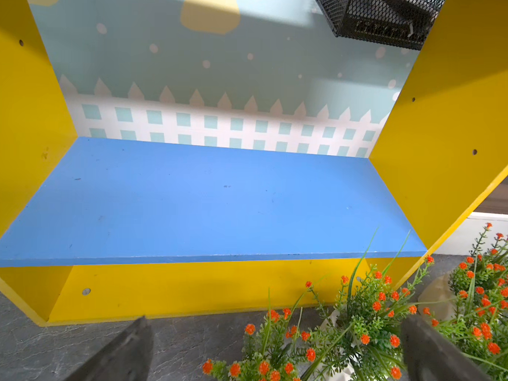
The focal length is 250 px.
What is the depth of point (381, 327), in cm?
24.0
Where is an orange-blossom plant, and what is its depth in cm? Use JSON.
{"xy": [381, 305], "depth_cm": 25.0}
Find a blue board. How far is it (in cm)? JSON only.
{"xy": [133, 202], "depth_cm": 30.1}
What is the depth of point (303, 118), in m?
0.61
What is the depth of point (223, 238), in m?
0.29
